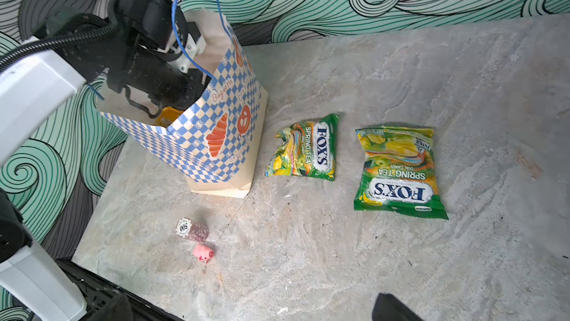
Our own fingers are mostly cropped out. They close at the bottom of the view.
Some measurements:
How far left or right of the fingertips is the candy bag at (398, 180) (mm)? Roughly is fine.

right by 256

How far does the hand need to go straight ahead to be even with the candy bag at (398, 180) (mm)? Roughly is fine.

304

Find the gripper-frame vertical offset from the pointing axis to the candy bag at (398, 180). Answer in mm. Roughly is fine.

down by 123

